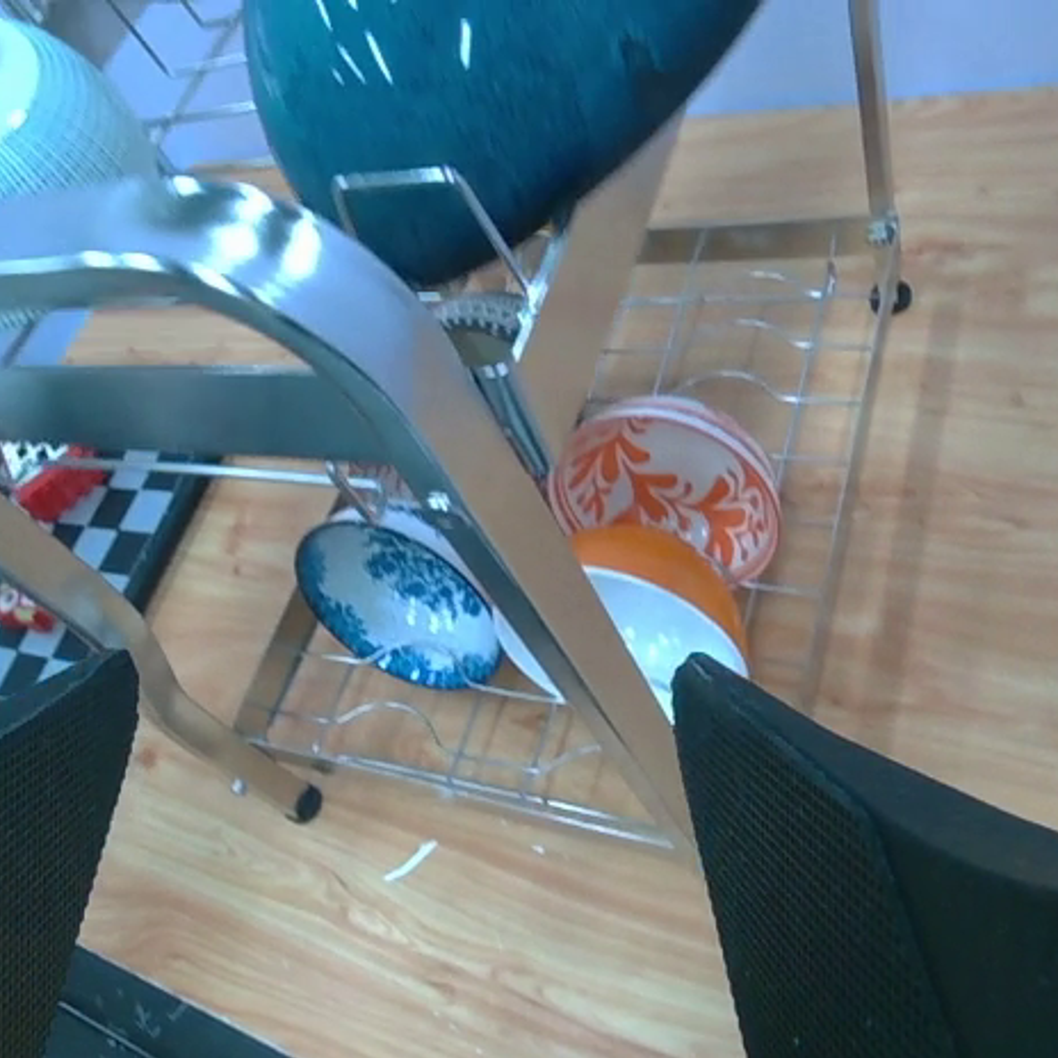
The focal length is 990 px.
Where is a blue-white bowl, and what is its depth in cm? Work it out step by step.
Position in the image: (391, 593)
Edges: (325, 525), (482, 681)
Apparent size = sqrt((482 - 325)^2 + (681 - 525)^2) = 221 px
Physical size: about 11.5 cm
Depth = focal length * physical size / apparent size = 990 * 11.5 / 221 = 51.5 cm
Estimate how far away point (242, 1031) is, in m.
0.513
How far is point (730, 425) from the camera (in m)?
0.443
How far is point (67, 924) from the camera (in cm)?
12.3
